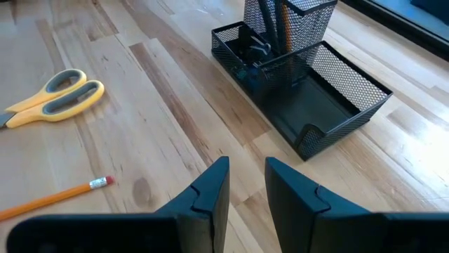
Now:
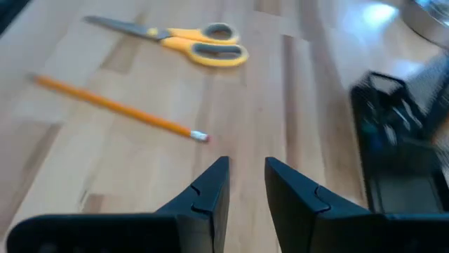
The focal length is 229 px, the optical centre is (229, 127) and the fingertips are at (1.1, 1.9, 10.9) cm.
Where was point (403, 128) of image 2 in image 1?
[264, 56]
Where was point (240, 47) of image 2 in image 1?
[92, 81]
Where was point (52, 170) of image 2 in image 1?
out of view
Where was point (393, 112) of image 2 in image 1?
[251, 49]
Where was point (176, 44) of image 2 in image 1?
[25, 118]
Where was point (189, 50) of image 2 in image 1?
[43, 115]
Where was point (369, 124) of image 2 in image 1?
[241, 70]
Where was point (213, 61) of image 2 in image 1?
[75, 108]
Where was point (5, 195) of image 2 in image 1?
out of view
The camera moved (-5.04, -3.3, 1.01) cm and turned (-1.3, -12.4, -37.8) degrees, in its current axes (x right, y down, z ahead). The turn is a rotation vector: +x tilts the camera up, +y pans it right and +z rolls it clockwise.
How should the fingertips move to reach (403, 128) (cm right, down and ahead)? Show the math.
Match in image 1: (264, 56)
Lens distortion: small
Corrected for the turn = (264, 56) rotated by (1.3, 12.4, 37.8) degrees = (356, 101)
Disparity in x = 356 - 403 = -47 px
Pixels from centre = 356 - 229 = 127 px
Depth = (focal length * move right - pixels from centre * move ahead) / disparity = (229 * (-5.04) - 127 * 1.01) / (-47) = (-1154.16 - 128.27) / (-47) = -1282.43 / (-47) = 27.3 cm
Right of the camera ≈ 21.1 cm
Down from the camera ≈ 0.2 cm
Offset = (right, down, depth) - fingertips = (21.1, 0.2, 27.3) - (1.1, 1.9, 10.9) = (20.0, -1.7, 16.4) cm
Between the fingers? no
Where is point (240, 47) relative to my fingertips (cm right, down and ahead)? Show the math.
Match in image 1: (92, 81)
Lens distortion: small
Corrected for the turn = (92, 81) rotated by (1.3, 12.4, 37.8) degrees = (201, 25)
Disparity in x = 201 - 240 = -39 px
Pixels from centre = 201 - 229 = -28 px
Depth = (focal length * move right - pixels from centre * move ahead) / disparity = (229 * (-5.04) - (-28) * 1.01) / (-39) = (-1154.16 - (-28.28)) / (-39) = -1125.88 / (-39) = 28.9 cm
Right of the camera = (x - centre x) * depth / focal length = (240 - 229) * 28.9 / 229 = 1.4 cm
Down from the camera = (y - centre y) * depth / focal length = (47 - 127) * 28.9 / 229 = -10.1 cm
Offset = (right, down, depth) - fingertips = (1.4, -10.1, 28.9) - (1.1, 1.9, 10.9) = (0.3, -12.0, 18.0) cm
Between the fingers? no
